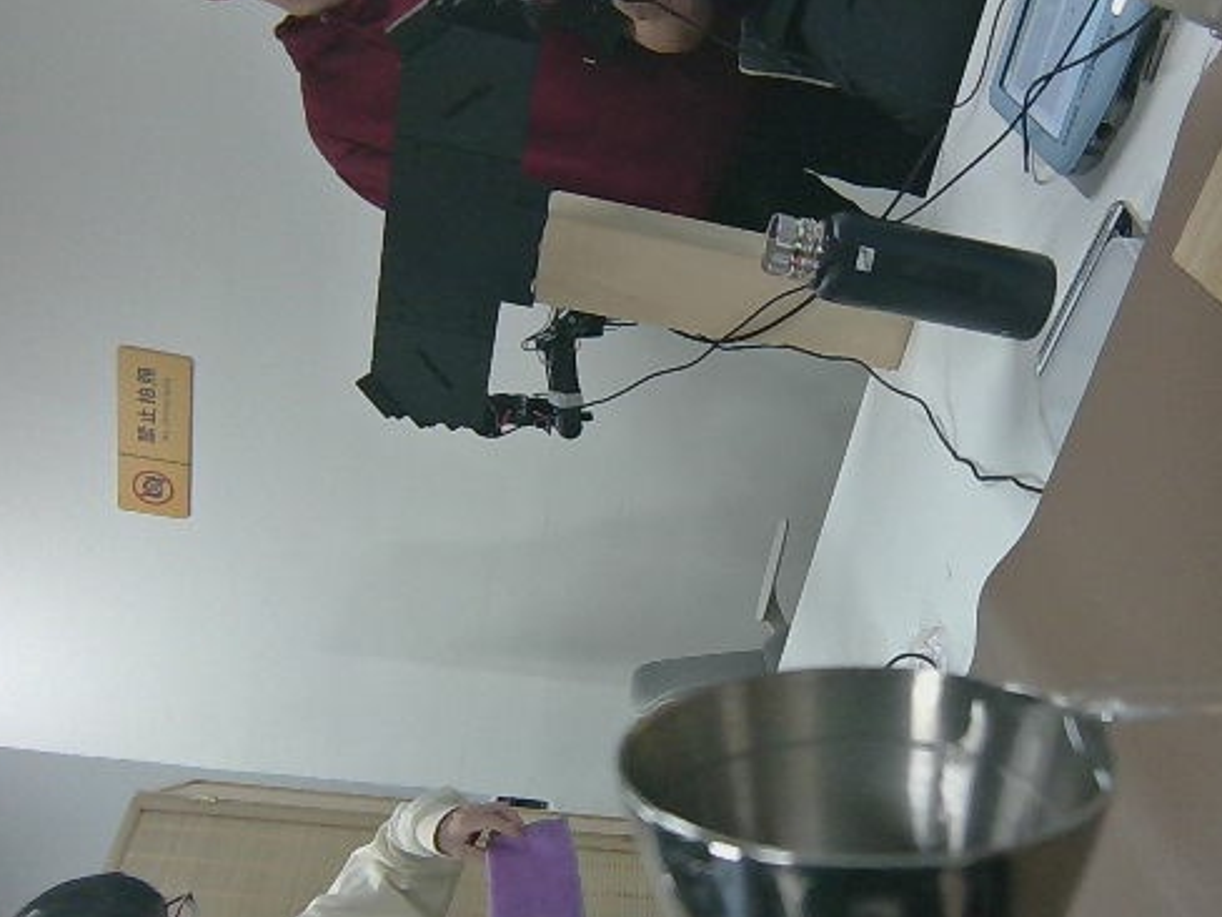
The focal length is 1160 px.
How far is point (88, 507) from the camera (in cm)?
262.5
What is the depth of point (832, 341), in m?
1.23
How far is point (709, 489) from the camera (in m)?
2.77
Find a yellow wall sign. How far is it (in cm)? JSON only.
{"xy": [151, 379], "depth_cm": 250.7}
